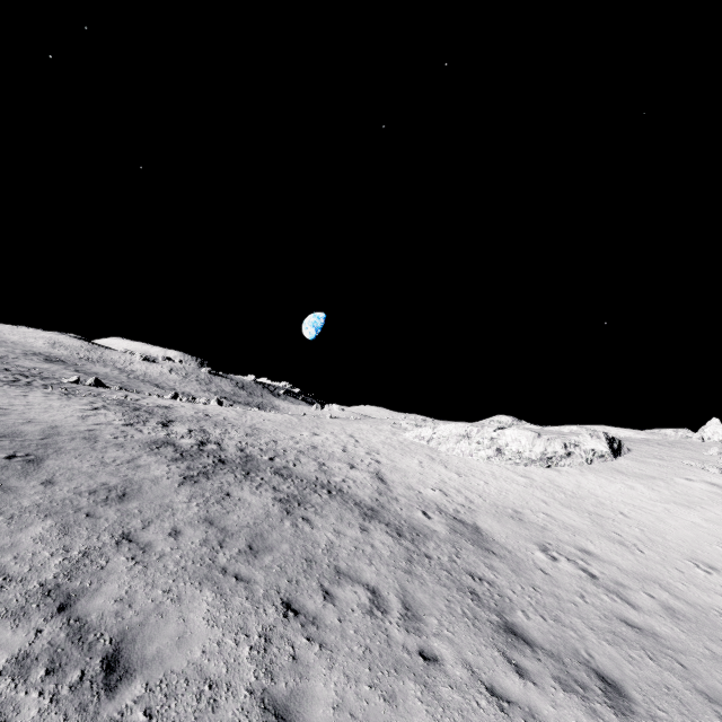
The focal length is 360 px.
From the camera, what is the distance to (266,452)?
19.9 m

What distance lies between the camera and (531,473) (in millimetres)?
23031

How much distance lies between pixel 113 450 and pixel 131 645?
411 inches

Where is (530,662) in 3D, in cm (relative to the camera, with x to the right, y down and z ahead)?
(355, 631, 754)

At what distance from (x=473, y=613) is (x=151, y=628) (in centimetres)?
699

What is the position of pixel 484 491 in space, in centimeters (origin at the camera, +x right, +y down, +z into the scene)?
(659, 695, 1927)

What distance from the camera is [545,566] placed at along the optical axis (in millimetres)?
12086

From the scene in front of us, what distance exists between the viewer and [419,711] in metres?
5.79

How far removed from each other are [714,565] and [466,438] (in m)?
14.4

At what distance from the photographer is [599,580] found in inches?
461

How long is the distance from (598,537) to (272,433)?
20.6m

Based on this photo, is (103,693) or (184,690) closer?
(103,693)

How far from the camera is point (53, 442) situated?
13328mm

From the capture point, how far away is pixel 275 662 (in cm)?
598

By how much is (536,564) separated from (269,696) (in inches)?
398

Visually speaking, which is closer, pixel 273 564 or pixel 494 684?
pixel 494 684

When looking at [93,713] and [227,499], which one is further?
[227,499]

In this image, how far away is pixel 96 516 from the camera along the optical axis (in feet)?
28.9

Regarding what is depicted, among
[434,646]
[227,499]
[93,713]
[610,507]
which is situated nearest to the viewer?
[93,713]

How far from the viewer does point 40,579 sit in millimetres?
6375

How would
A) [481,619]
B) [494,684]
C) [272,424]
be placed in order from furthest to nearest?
[272,424]
[481,619]
[494,684]

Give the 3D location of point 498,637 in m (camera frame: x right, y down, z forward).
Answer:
(3.07, 6.20, 8.08)

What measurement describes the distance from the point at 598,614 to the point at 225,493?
11685 mm
